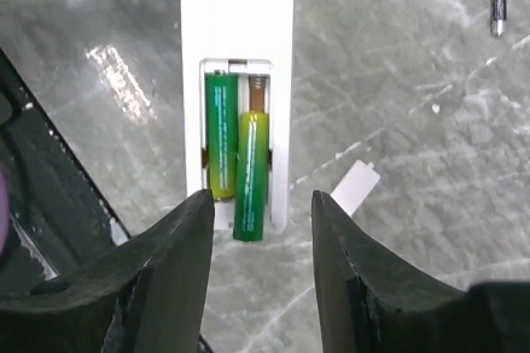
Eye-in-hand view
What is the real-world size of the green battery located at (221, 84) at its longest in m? 0.042
